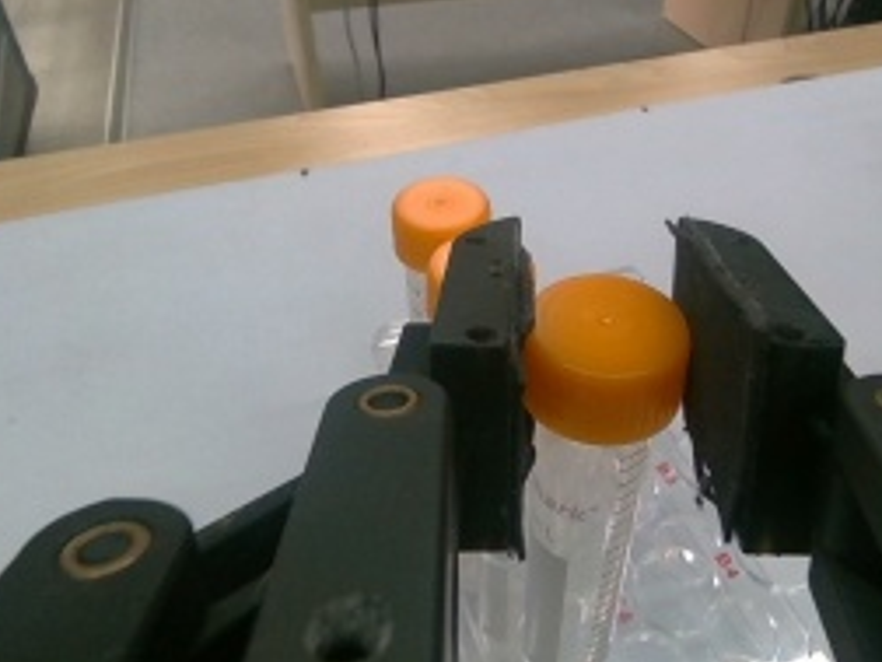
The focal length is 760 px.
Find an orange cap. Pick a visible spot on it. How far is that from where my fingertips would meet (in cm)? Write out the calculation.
Where the fingertips would meet: pixel (587, 286), depth ≈ 11.2 cm
Orange cap: pixel (610, 338), depth ≈ 9.2 cm
Forward = object depth - fingertip depth = 9.2 - 11.2 = -2.0 cm
Right of the fingertips ≈ 0.1 cm
Down from the fingertips ≈ 0.6 cm
Total distance = √(forward² + right² + down²) = √((-2.0)² + 0.1² + 0.6²) = 2.1 cm
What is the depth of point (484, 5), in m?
2.397
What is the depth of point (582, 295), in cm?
9.9
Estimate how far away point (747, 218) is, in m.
0.368
